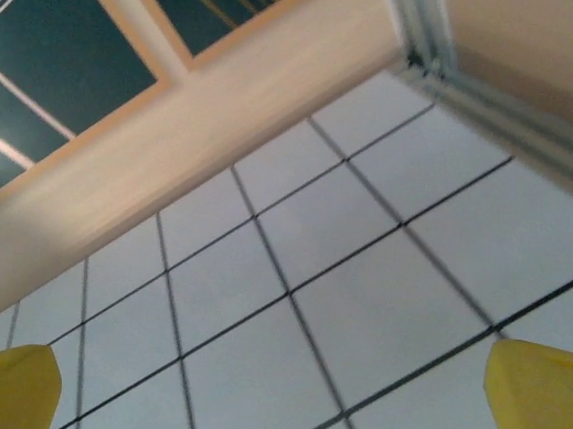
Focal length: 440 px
camera to the spot at pixel <560, 254> longer than camera to the spot at pixel <151, 344>?
(A) Yes
(B) No
B

camera to the spot at pixel <464, 339> longer than camera to the spot at pixel <549, 425>?
(A) Yes
(B) No
A

camera to the spot at pixel <476, 239> longer than camera to the spot at pixel <538, 84>?
(A) No
(B) Yes
A

Find the depth of the spot at pixel <271, 224>.
(A) 39.5 cm
(B) 55.6 cm
A

Let me check the distance from the spot at pixel <476, 239> to the spot at pixel <560, 254>.
(A) 4.8 cm
(B) 8.4 cm
A

What distance is there between the spot at pixel <549, 425> and the spot at pixel <464, 339>?
(A) 19.6 cm
(B) 2.7 cm
(C) 10.2 cm
(D) 5.3 cm
A

